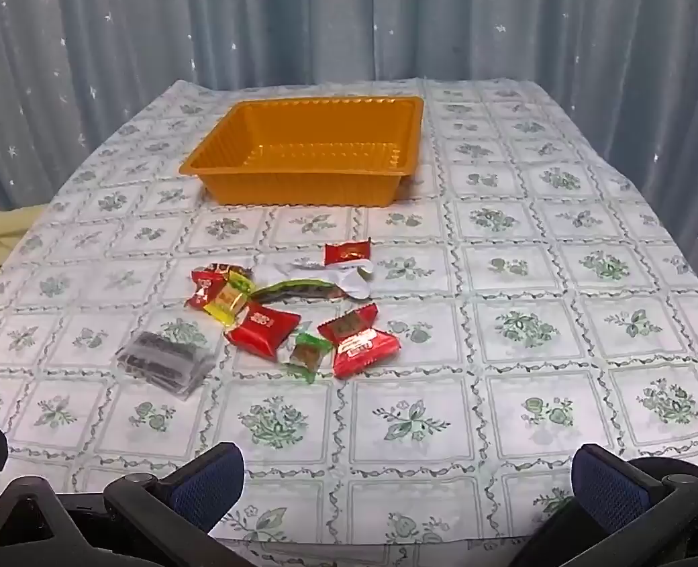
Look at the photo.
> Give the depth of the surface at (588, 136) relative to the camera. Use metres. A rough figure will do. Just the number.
1.09
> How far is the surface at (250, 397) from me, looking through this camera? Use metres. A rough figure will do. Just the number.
0.38
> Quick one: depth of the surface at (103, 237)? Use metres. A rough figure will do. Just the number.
0.59
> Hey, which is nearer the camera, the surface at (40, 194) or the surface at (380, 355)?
surface at (380, 355)
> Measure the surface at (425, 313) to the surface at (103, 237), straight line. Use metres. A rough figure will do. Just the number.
0.42
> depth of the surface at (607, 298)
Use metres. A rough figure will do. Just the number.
0.42
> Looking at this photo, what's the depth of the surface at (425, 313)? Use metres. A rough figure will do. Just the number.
0.43
